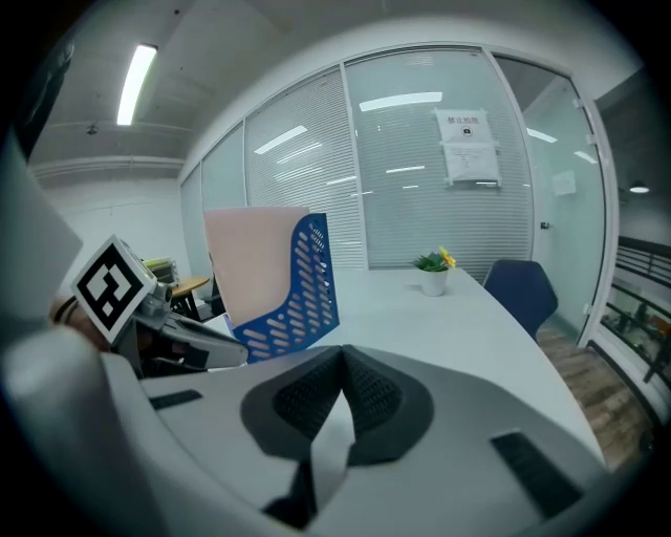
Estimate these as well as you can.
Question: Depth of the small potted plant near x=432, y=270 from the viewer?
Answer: 513 mm

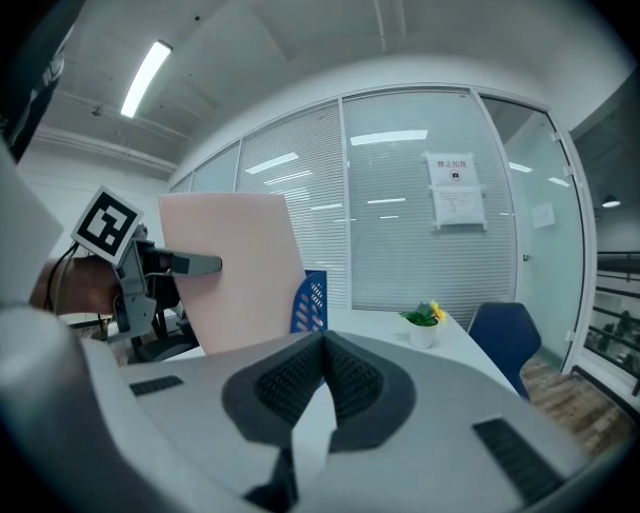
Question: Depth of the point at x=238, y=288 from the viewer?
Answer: 232 mm

